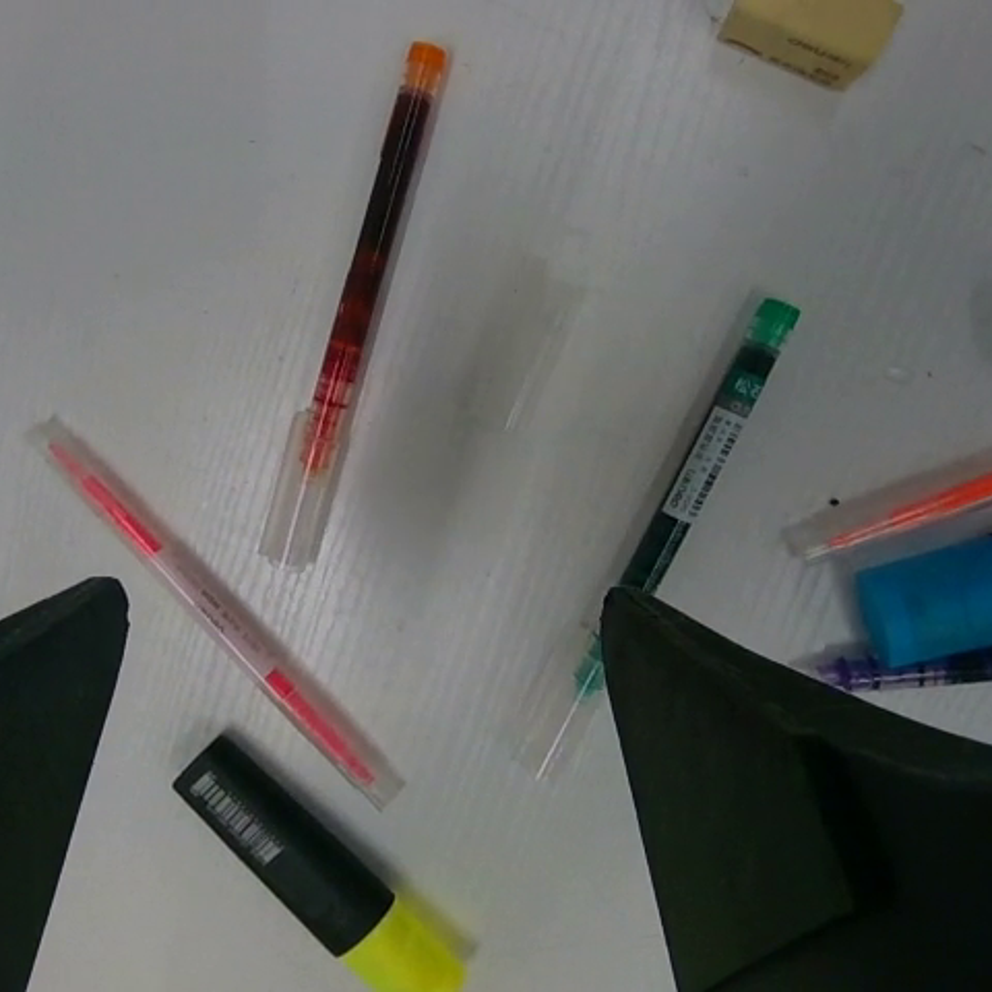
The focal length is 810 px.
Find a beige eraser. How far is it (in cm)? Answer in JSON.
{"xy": [825, 42], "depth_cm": 17.1}
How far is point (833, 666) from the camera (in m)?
0.214
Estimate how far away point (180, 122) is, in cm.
21.8
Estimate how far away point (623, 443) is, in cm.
21.3
